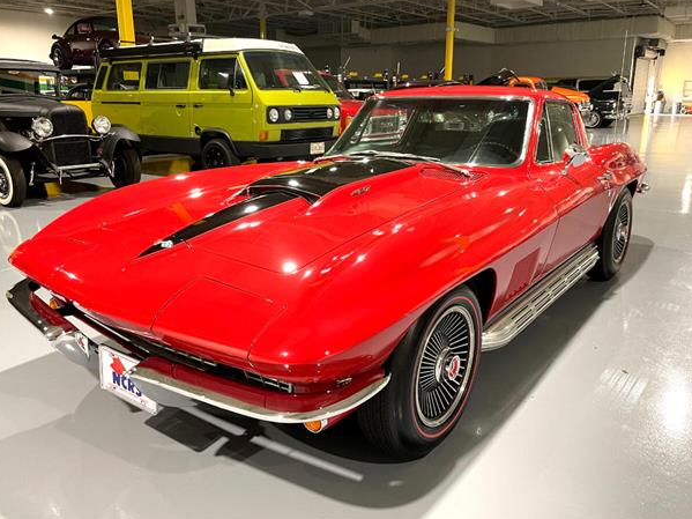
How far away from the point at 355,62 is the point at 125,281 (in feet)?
106

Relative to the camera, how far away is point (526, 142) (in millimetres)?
2904

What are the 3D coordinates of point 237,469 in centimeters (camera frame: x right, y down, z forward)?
(-38, 74, 193)

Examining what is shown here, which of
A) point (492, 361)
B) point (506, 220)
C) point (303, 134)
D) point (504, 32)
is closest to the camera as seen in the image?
point (506, 220)

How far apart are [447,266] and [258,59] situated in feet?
20.5

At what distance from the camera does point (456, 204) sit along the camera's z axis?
89.2 inches

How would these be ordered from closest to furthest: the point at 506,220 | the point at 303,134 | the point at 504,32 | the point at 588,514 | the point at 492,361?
the point at 588,514 → the point at 506,220 → the point at 492,361 → the point at 303,134 → the point at 504,32

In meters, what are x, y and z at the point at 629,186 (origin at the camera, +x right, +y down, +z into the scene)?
(2.15, -0.55, 4.16)

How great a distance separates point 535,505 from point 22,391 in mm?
2146

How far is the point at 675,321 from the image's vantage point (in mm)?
3247

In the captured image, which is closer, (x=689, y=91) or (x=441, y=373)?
(x=441, y=373)

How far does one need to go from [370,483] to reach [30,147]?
565 cm

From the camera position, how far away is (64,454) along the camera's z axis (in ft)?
6.54

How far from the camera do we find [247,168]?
136 inches

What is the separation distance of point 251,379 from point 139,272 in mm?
591

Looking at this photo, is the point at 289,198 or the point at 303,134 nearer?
the point at 289,198

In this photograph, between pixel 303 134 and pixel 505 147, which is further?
pixel 303 134

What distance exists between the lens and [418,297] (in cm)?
170

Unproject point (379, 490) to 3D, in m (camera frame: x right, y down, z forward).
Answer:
(0.11, 0.77, 1.84)

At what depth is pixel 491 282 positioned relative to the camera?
224cm

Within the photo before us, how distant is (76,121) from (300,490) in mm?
6167

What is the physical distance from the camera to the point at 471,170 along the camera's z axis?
2.82m

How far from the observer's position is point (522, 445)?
2078 mm
